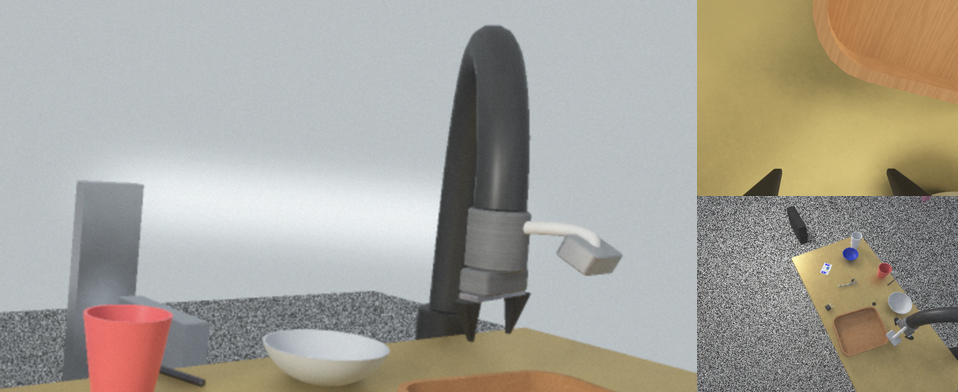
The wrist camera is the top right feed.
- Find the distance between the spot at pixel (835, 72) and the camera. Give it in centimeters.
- Looks like 15.8 cm.
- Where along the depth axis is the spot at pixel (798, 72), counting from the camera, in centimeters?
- 15.9 cm from the camera.
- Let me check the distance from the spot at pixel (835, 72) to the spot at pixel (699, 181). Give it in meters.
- Close to 0.185 m.
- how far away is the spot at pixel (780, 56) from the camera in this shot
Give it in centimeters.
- I'd say 15.3 cm.
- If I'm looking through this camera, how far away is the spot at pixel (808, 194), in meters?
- Somewhere near 0.219 m.
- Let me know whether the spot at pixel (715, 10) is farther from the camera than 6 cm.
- Yes.
